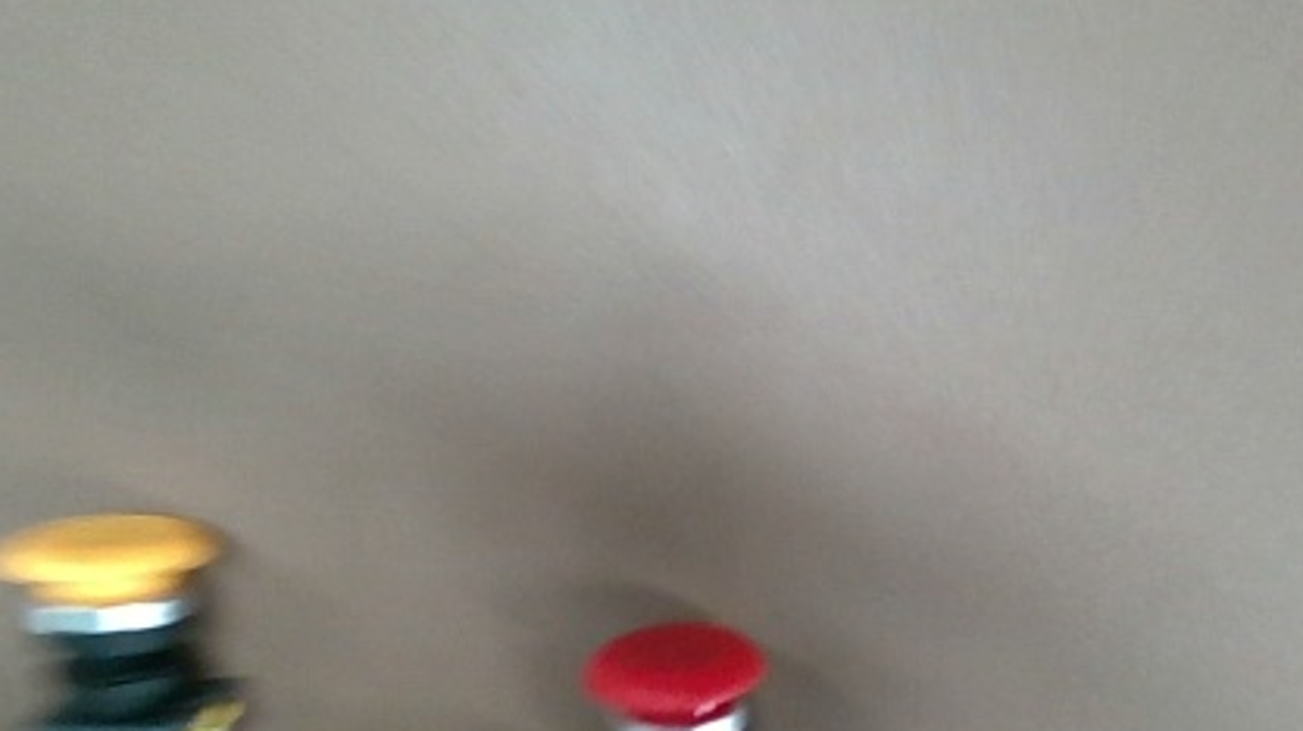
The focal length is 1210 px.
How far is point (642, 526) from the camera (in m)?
0.277
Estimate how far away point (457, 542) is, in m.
0.277
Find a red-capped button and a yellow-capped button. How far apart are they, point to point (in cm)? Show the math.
Red-capped button: at (667, 673), depth ≈ 25.9 cm
Yellow-capped button: at (89, 560), depth ≈ 24.8 cm
Difference in the image plane ≈ 12.1 cm
Depth difference = 25.9 - 24.8 = 1.1 cm
Distance = √(difference in the image plane² + depth difference²) = √(12.1² + 1.1²) = 12.1 cm
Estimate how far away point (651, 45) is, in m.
0.255
